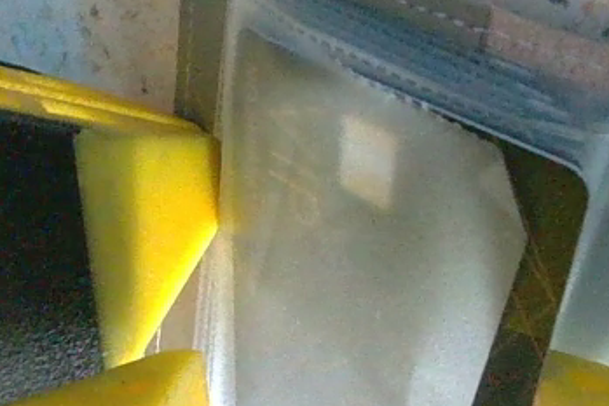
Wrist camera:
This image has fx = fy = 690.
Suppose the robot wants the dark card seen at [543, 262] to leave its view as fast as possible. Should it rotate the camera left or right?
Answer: left
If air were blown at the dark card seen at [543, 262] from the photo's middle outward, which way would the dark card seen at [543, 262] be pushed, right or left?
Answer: right
